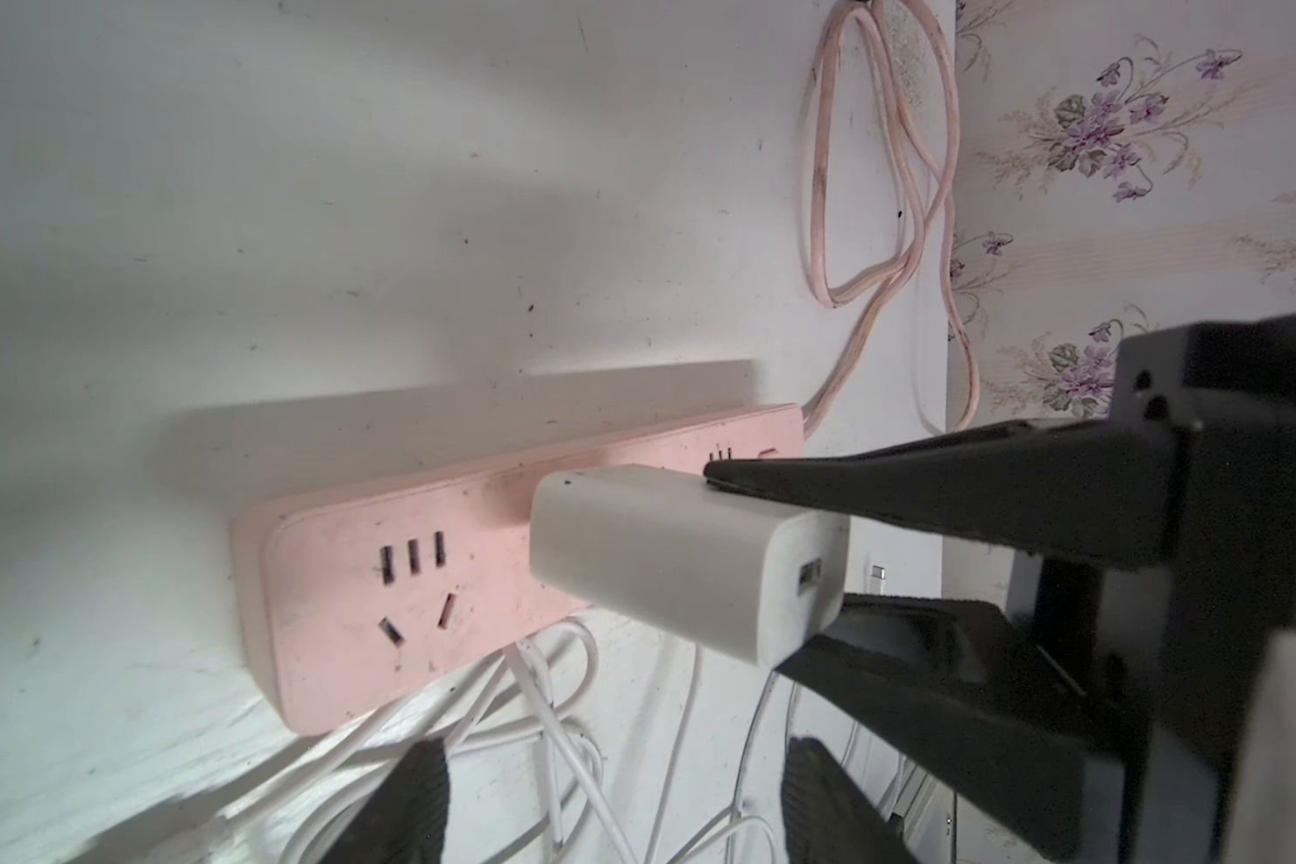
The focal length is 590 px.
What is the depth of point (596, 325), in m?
0.21
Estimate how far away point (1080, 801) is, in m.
0.10
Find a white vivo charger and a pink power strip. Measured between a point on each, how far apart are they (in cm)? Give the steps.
White vivo charger: pixel (719, 567), depth ~ 10.7 cm
Pink power strip: pixel (380, 575), depth ~ 12.9 cm
Difference in the image plane ~ 7.1 cm
Depth difference = 12.9 - 10.7 = 2.2 cm
Total distance = sqrt(difference in the image plane**2 + depth difference**2) = sqrt(7.1**2 + 2.2**2) = 7.4 cm
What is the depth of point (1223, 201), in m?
0.49
